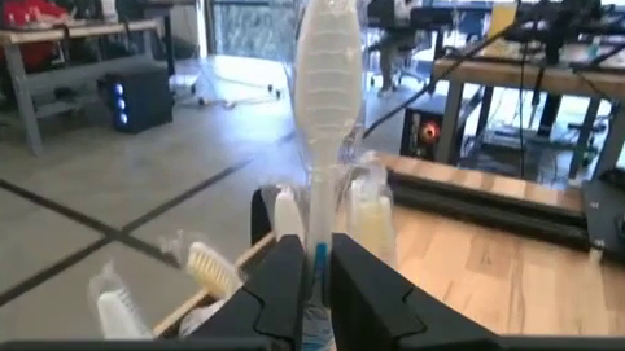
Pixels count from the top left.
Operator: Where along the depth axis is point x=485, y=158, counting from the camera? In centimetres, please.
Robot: Close to 243.1 cm.
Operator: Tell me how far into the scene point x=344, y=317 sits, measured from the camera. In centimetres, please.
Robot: 8.3 cm, roughly.
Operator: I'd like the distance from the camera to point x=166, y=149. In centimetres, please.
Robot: Its depth is about 305.0 cm.
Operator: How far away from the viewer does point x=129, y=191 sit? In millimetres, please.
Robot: I'd estimate 2432 mm.
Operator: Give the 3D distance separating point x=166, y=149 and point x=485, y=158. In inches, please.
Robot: The distance is about 84.5 in.
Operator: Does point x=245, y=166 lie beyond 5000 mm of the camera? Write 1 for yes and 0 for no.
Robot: 0
